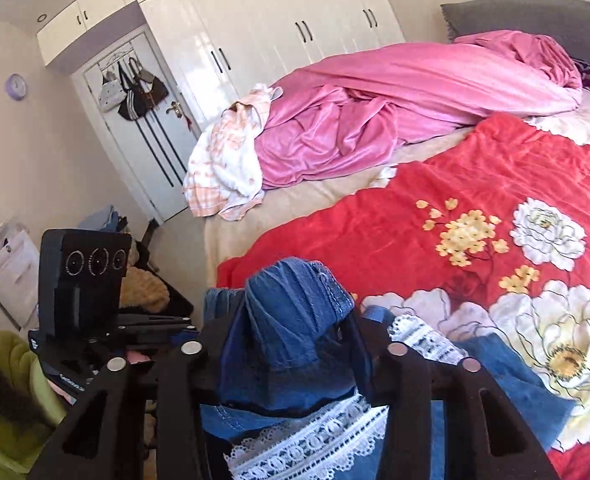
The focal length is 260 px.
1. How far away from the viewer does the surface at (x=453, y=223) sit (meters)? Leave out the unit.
0.28
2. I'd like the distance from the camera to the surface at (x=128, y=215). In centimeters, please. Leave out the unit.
213
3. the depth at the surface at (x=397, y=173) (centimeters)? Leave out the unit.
40
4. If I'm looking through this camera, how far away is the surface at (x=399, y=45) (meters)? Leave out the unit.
0.50
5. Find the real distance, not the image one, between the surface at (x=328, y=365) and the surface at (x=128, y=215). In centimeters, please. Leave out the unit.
261
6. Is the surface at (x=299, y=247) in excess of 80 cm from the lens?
No.
